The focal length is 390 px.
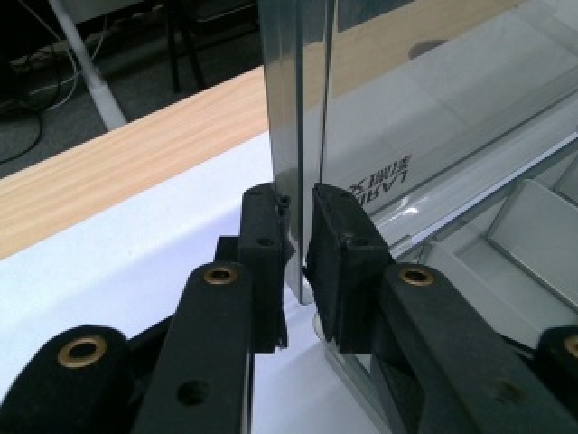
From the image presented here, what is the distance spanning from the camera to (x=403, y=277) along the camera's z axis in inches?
2.92

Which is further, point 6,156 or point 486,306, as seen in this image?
point 6,156

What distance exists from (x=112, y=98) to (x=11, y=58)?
525 millimetres

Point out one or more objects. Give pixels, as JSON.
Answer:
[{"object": "lid", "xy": [428, 100]}]

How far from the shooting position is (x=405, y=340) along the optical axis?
0.215 ft

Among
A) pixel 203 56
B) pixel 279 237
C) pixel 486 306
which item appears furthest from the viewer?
pixel 203 56

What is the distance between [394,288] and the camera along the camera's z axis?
0.234 feet

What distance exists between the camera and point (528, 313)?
164 millimetres

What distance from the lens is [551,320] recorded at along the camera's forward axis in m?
0.162

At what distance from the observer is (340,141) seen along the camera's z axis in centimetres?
10.0

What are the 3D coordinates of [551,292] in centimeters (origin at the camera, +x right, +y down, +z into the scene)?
(11.0, 3.1, 16.9)

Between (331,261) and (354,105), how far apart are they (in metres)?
0.039

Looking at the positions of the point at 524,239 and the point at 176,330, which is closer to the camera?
the point at 176,330

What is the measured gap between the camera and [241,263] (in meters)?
0.080

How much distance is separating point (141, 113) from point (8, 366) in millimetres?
1309

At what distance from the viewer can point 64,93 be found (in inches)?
56.43

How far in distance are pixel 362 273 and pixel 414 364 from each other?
0.023m

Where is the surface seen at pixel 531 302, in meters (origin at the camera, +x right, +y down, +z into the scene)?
(0.101, 0.036, 0.167)
